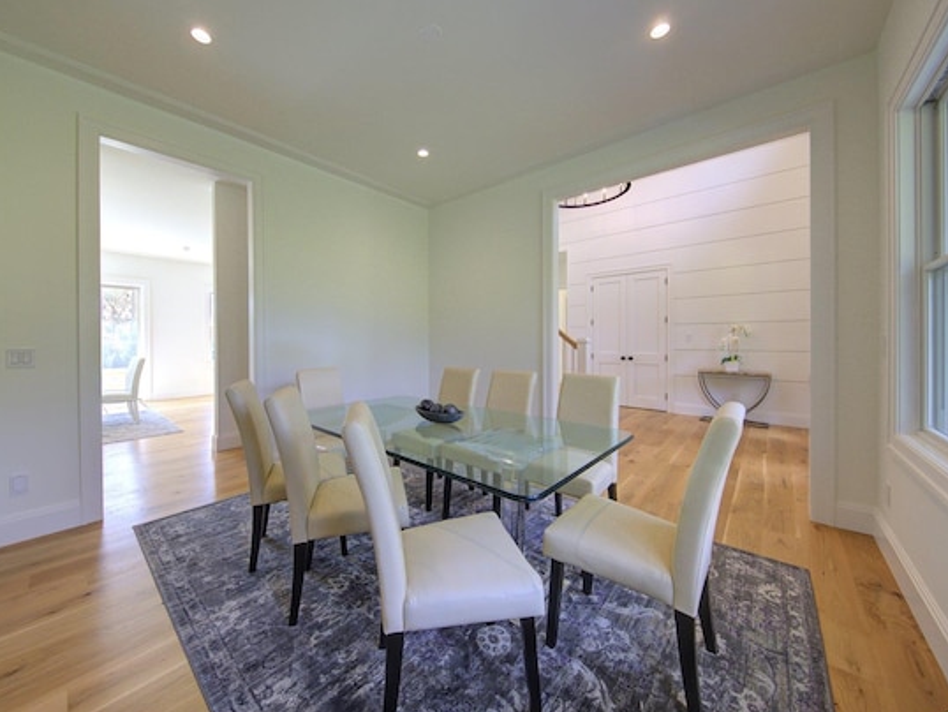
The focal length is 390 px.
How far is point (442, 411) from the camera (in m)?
2.346
